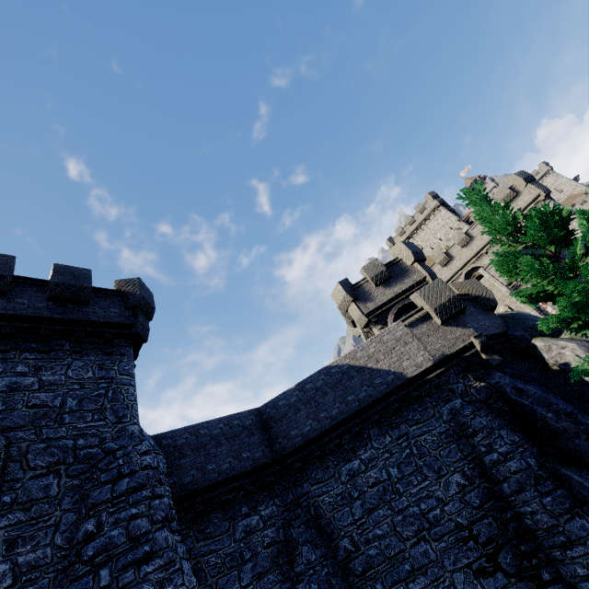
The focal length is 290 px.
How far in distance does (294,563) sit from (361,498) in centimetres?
338

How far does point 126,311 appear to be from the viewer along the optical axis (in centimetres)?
1316

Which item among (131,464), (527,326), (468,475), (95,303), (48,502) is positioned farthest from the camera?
(527,326)

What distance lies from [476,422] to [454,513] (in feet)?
10.8

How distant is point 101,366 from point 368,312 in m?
15.1

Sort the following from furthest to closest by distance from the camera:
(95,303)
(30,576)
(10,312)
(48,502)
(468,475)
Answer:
(95,303)
(468,475)
(10,312)
(48,502)
(30,576)

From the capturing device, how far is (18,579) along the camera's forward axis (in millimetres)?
6672

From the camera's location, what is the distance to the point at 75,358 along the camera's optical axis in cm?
1091

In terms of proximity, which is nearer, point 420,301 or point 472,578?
point 472,578

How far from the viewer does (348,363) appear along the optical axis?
46.8 ft

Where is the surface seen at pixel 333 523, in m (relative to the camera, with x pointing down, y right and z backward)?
(9.16, 1.57, -11.80)

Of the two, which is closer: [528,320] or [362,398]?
[362,398]

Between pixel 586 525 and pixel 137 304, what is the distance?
56.8ft

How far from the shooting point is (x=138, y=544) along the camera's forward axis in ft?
25.5

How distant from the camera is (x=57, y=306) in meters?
11.5

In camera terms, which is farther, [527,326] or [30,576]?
[527,326]

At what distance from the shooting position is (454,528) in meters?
10.5

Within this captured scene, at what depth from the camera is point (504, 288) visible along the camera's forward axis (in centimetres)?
2742

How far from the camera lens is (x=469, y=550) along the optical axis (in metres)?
10.1

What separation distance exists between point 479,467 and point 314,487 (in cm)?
655

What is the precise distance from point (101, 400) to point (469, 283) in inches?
696

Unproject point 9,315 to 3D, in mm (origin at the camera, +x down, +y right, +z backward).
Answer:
(718, -9876, -10211)

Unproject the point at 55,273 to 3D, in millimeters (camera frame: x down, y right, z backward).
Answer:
(-836, -9643, -11891)
